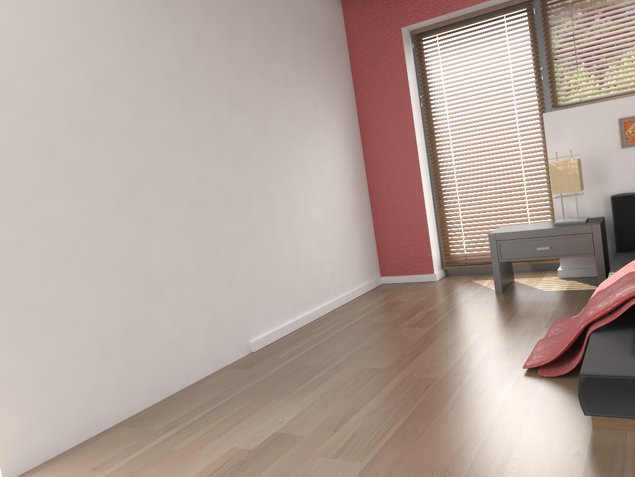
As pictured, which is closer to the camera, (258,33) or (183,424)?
(183,424)

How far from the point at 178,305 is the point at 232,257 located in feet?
1.67

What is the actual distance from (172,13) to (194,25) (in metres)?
0.17

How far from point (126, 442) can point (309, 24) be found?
3239 millimetres

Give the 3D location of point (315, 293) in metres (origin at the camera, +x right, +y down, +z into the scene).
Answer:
(-0.01, 0.40, 3.96)

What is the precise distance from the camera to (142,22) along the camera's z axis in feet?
9.16

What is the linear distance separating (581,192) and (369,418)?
2636mm

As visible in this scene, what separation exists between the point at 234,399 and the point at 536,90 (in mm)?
3235

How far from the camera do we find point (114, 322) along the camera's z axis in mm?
2496

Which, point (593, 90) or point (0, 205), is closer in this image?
point (0, 205)

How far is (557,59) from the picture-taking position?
13.6 feet

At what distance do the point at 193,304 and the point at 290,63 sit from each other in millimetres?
1957

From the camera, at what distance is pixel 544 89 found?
4.19 meters

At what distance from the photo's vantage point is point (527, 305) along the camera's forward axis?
3401mm

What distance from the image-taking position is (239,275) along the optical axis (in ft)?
10.7

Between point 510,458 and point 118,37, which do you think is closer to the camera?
point 510,458

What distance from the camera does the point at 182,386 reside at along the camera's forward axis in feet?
9.22

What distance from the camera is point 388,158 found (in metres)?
4.70

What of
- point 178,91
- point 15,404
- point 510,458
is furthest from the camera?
point 178,91

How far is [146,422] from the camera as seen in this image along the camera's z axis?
243 centimetres

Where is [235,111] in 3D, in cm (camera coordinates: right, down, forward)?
(-50, -78, 337)

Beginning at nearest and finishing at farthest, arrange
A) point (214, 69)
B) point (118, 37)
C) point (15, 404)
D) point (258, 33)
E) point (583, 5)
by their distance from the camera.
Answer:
point (15, 404)
point (118, 37)
point (214, 69)
point (258, 33)
point (583, 5)

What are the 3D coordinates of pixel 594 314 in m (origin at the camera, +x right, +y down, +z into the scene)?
(1.09, 0.30, 2.17)
